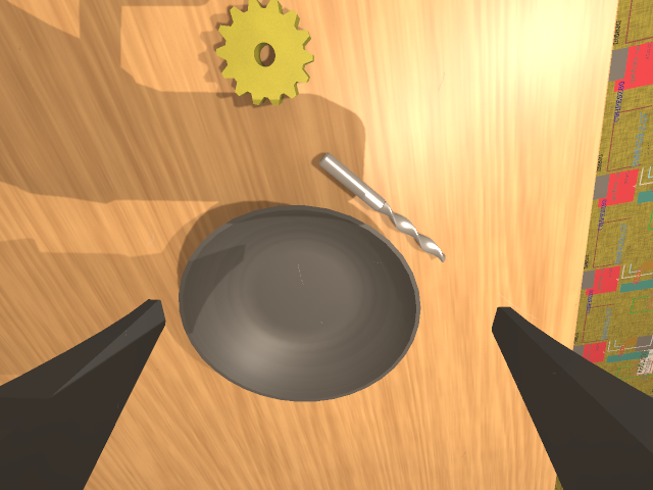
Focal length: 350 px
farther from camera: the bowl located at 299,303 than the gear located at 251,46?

Yep

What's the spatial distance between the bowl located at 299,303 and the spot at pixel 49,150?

Roughly 20.4 centimeters

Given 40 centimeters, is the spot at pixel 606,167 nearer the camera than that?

Nope

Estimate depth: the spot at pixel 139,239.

Roughly 26.3 centimeters

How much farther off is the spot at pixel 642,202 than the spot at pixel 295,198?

Roughly 65.9 centimeters

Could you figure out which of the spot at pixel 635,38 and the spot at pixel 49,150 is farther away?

The spot at pixel 635,38

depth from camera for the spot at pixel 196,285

Roughly 24.8 centimeters

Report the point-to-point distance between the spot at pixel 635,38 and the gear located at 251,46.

Roughly 95.3 centimeters

